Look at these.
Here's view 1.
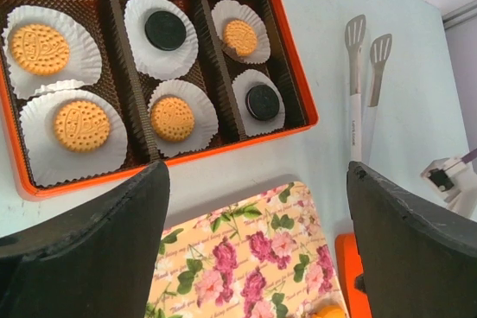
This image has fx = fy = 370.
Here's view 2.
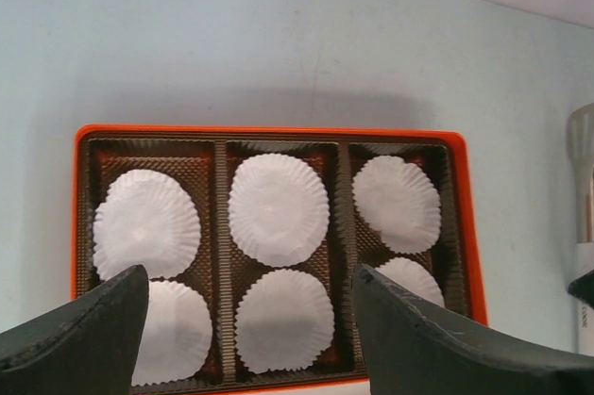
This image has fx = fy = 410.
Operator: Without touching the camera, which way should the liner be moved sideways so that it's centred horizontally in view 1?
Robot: right
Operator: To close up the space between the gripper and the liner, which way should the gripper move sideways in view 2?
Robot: left
